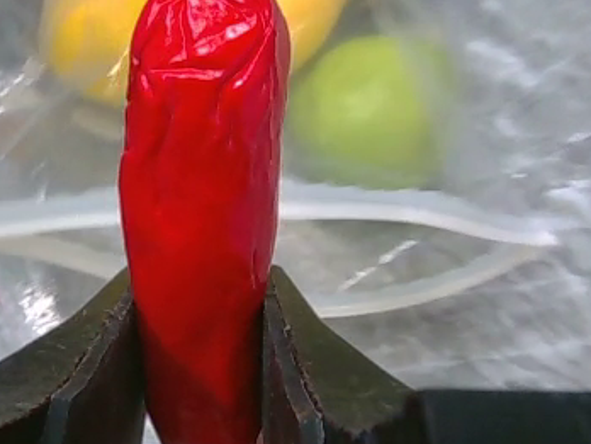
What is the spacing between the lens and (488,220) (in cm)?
31.9

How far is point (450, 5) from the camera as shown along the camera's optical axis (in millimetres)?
351

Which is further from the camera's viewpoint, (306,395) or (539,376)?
(539,376)

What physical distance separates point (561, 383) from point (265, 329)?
0.23 meters

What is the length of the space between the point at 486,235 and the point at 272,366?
0.24 meters

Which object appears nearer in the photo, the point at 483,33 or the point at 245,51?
the point at 245,51

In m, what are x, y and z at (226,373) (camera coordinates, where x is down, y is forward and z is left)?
(0.027, 0.121, 0.013)

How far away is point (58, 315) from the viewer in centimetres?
30.2

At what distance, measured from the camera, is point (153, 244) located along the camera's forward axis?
0.11m

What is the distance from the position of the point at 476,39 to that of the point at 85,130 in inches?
8.01

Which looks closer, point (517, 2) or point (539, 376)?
point (539, 376)

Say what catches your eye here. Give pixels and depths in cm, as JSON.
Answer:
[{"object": "red pepper", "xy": [202, 184], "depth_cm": 10.2}]

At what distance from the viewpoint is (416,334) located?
304 mm

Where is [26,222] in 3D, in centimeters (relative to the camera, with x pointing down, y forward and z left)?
(0.0, 31.4, 13.1)

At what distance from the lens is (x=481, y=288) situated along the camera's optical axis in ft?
1.02

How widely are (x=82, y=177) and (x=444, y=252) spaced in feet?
0.58

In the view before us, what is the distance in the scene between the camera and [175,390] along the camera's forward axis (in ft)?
0.40

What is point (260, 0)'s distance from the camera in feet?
0.31
